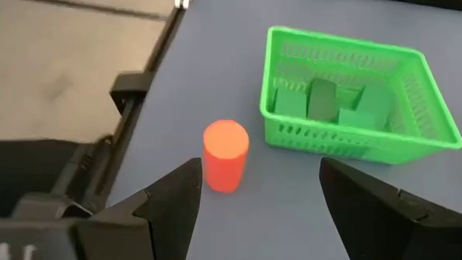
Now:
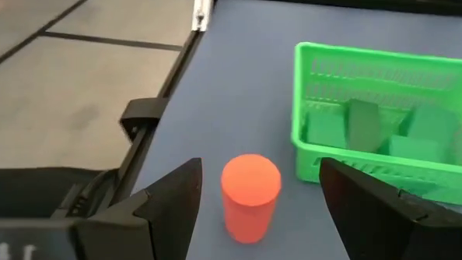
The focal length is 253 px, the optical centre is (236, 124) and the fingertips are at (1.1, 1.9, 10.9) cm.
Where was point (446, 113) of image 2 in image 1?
[388, 92]
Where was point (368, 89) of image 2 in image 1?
[327, 69]
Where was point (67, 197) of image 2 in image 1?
[75, 155]
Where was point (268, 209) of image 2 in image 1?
[240, 163]
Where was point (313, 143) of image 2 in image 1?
[279, 113]
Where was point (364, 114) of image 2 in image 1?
[323, 90]
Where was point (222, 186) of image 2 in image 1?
[203, 144]
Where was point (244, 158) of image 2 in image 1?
[220, 123]
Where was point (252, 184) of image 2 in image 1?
[226, 142]
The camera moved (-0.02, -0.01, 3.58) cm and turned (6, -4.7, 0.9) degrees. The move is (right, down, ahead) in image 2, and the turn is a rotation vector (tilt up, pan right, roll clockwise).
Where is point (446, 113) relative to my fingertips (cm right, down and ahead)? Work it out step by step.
Match in image 1: (388, 92)
Lens distortion: small
Without the rotation = (388, 92) rotated by (-6, 4.7, -0.9) degrees = (416, 115)
Shift in x = 416 − 446 = -30 px
Pixels from centre = 416 − 236 = 180 px
Depth = (focal length × move right − pixels from centre × move ahead) / shift = (253 × (-0.02) − 180 × 3.58) / (-30) = (-5.06 − 644.4) / (-30) = -649.46 / (-30) = 21.6 cm
Right of the camera ≈ 18.2 cm
Down from the camera ≈ -1.0 cm
Offset = (right, down, depth) − fingertips = (18.2, -1.0, 21.6) − (1.1, 1.9, 10.9) = (17.1, -2.9, 10.7) cm
Between the fingers? no
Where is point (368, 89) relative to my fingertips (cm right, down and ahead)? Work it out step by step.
Match in image 1: (327, 69)
Lens distortion: small
Without the rotation = (327, 69) rotated by (-6, 4.7, -0.9) degrees = (349, 93)
Shift in x = 349 − 368 = -19 px
Pixels from centre = 349 − 236 = 113 px
Depth = (focal length × move right − pixels from centre × move ahead) / shift = (253 × (-0.02) − 113 × 3.58) / (-19) = (-5.06 − 404.54) / (-19) = -409.6 / (-19) = 21.6 cm
Right of the camera ≈ 11.4 cm
Down from the camera ≈ -3.1 cm
Offset = (right, down, depth) − fingertips = (11.4, -3.1, 21.6) − (1.1, 1.9, 10.9) = (10.3, -5.0, 10.7) cm
Between the fingers? no
